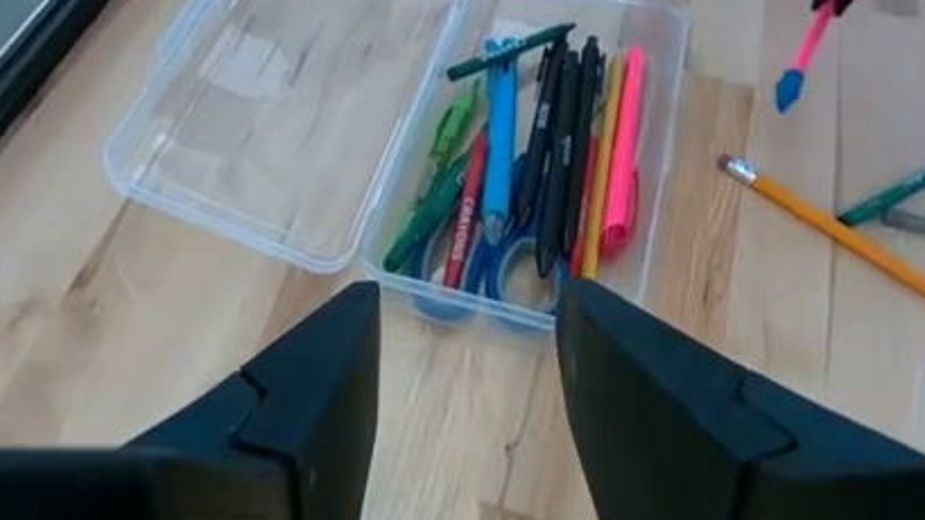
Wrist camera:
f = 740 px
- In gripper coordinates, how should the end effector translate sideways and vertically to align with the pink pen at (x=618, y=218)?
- The sideways and vertical offset from the gripper's axis to the pink pen at (x=618, y=218) is 91 mm right and 79 mm down.
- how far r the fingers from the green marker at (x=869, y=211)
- I estimate 334 mm.
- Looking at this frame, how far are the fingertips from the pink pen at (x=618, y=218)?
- It's 260 mm.
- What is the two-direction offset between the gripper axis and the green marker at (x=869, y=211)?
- Move 219 mm right and 78 mm down.
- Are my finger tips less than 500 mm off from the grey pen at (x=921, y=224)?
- yes
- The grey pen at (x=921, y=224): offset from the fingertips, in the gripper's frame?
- Go 241 mm right, 82 mm down and 231 mm forward.
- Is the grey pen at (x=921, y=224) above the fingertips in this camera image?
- Yes.
